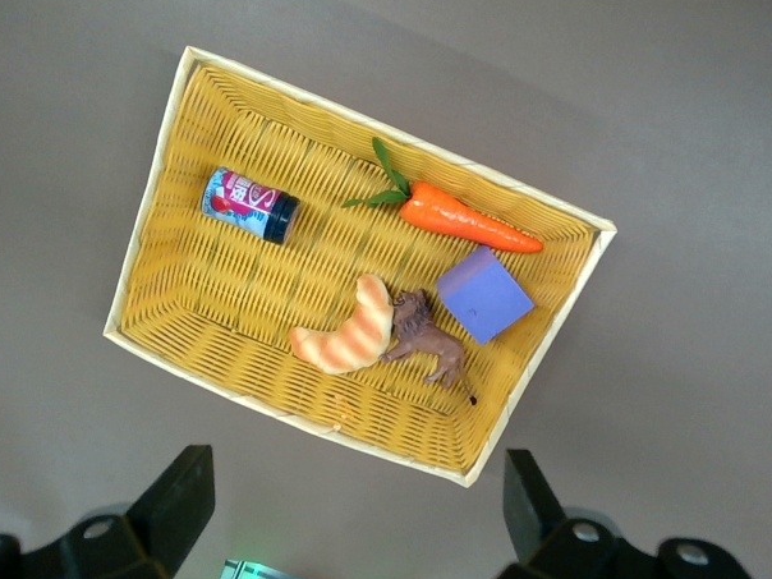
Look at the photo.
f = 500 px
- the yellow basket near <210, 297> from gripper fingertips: 39.6 cm
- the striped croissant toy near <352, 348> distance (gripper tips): 32.3 cm
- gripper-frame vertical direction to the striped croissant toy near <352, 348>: down
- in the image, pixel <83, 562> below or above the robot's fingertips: below
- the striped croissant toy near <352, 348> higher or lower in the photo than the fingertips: higher
